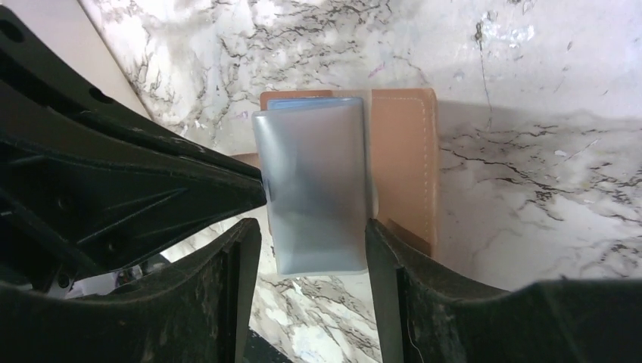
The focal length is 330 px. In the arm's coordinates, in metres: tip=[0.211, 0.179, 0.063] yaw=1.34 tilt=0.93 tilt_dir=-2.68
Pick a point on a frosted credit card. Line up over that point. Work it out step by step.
Frosted credit card: at (314, 188)
Spot straight below the gripper: (345, 212)
Error right in the picture: about -0.013 m
Error up in the picture: about 0.012 m
Picture right, in the arm's axes = (cos(yaw), sin(yaw)) = (cos(1.34), sin(1.34)) = (0.229, 0.973)
Picture up, in the arm's axes = (-sin(yaw), cos(yaw)) = (-0.973, 0.229)
Move = error right * picture right + error up * picture up = -0.013 * (0.229, 0.973) + 0.012 * (-0.973, 0.229) = (-0.015, -0.010) m
Goal = tip + move = (0.211, 0.179) + (-0.015, -0.010) = (0.196, 0.169) m
Distance to move = sqrt((-0.015)^2 + (-0.010)^2) = 0.018 m
Lined up already (within 0.02 m)? 0.018 < 0.02, so yes
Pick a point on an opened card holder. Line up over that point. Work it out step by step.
Opened card holder: at (401, 159)
Spot straight below the gripper: (345, 212)
Error right in the picture: about 0.036 m
Error up in the picture: about 0.031 m
Picture right, in the arm's axes = (cos(yaw), sin(yaw)) = (cos(1.34), sin(1.34)) = (0.229, 0.973)
Picture up, in the arm's axes = (-sin(yaw), cos(yaw)) = (-0.973, 0.229)
Move = error right * picture right + error up * picture up = 0.036 * (0.229, 0.973) + 0.031 * (-0.973, 0.229) = (-0.022, 0.042) m
Goal = tip + move = (0.211, 0.179) + (-0.022, 0.042) = (0.189, 0.221) m
Distance to move = sqrt((-0.022)^2 + 0.042^2) = 0.047 m
Lined up already (within 0.02 m)? 0.047 >= 0.02, so no
